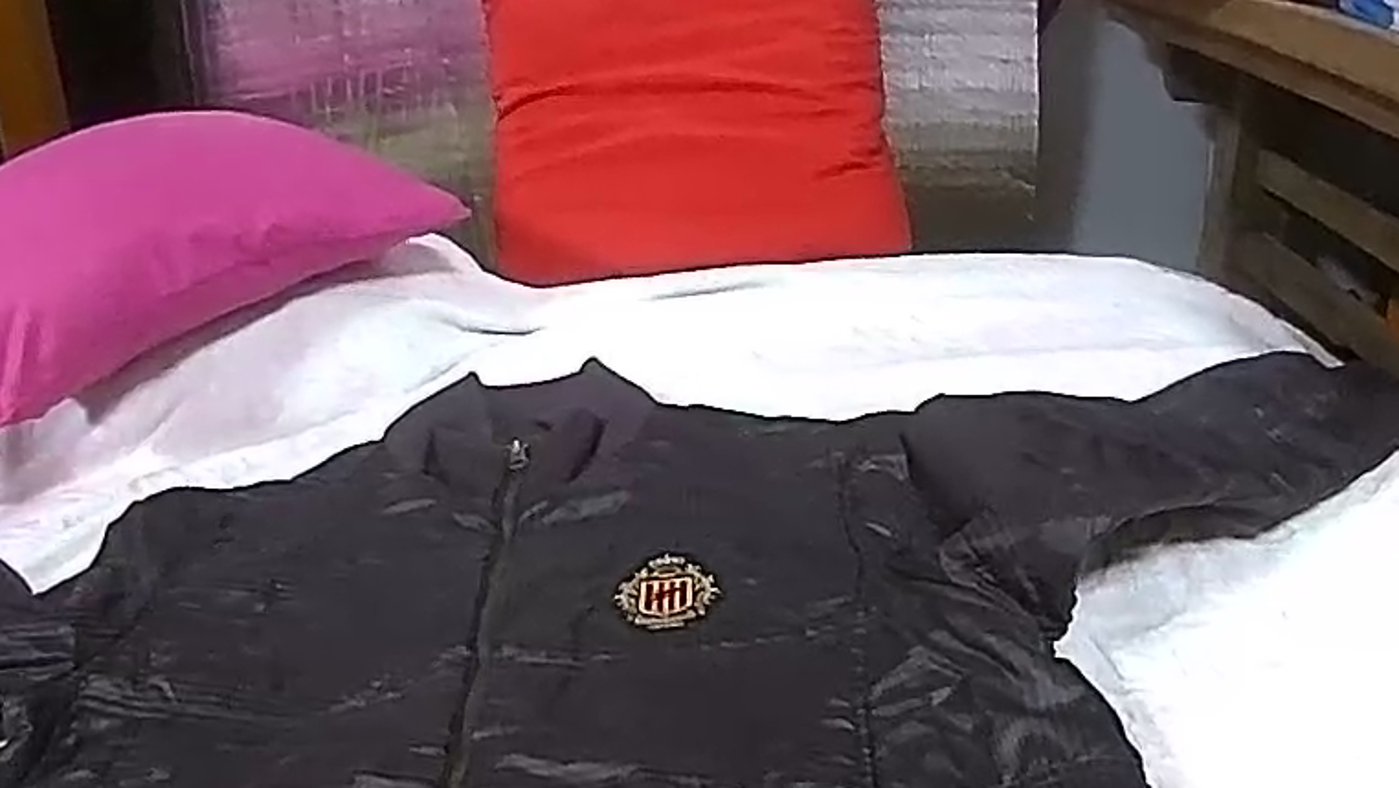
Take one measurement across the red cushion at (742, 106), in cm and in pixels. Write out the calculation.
Actual size ~ 38.8 cm
Opposite edges: (495, 128), (881, 94)
Size in pixels = sqrt((881 - 495)**2 + (128 - 94)**2) = 387 px
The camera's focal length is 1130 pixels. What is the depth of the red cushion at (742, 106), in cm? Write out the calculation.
Distance = focal length * actual size / size in pixels = 1130 * 38.8 / 387 = 113.3 cm
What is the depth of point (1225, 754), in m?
0.429
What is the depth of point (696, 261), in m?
1.014
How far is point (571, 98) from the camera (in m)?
1.081
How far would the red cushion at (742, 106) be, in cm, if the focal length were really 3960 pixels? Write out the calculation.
Distance = focal length * actual size / size in pixels = 3960 * 38.8 / 387 = 397.0 cm
